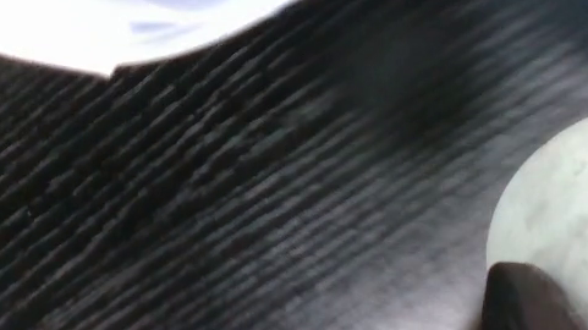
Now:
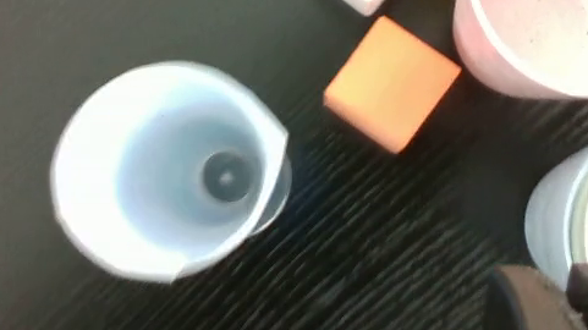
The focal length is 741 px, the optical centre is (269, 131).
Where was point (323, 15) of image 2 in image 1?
out of view
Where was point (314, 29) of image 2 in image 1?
out of view
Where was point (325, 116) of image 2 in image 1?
out of view
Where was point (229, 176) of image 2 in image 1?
out of view
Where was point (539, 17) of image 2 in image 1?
out of view
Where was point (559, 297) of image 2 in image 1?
on the gripper
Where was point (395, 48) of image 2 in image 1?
out of view
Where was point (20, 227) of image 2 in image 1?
out of view
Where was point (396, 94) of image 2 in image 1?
out of view
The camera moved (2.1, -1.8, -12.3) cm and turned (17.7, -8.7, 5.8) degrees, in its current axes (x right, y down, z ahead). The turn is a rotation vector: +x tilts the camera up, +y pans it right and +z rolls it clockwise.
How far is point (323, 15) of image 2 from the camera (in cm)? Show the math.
Same point in image 1: out of view, so can't triangulate
Estimated depth ≈ 34.2 cm
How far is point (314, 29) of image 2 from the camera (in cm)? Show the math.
Same point in image 1: out of view, so can't triangulate
Estimated depth ≈ 34.1 cm
